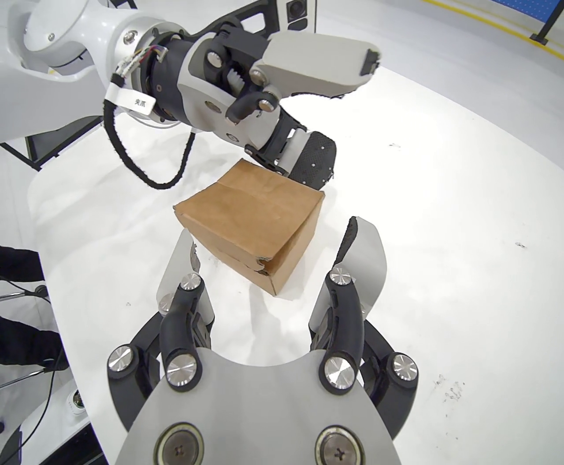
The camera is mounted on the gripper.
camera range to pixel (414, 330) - 180mm.
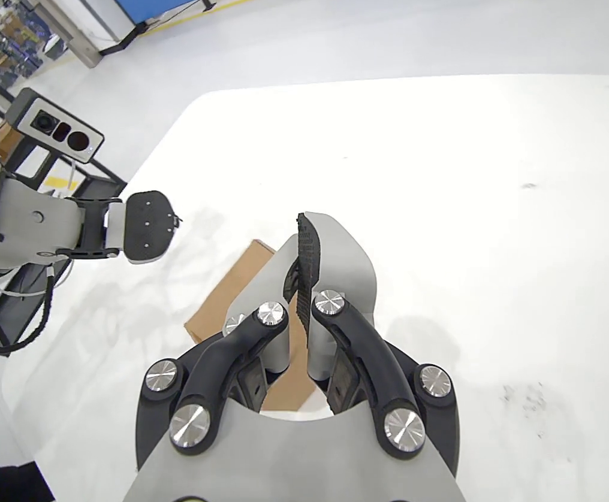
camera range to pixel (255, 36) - 1982mm.
